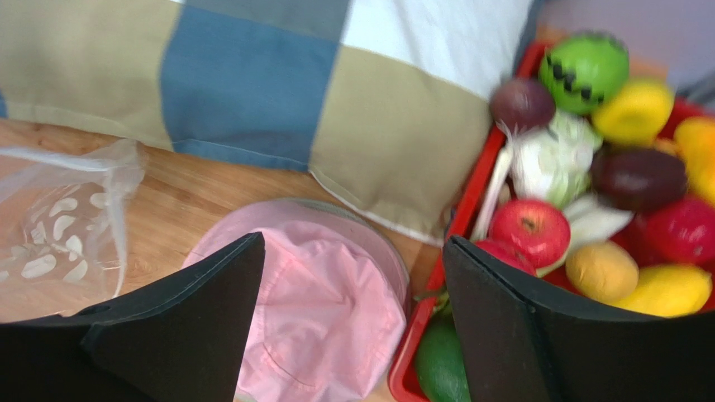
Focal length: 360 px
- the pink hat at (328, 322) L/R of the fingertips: Left
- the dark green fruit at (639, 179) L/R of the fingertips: Right
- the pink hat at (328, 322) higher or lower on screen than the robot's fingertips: Lower
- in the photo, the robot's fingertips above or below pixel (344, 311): Above
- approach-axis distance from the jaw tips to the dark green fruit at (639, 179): 16.7 cm
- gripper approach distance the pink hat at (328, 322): 4.4 cm
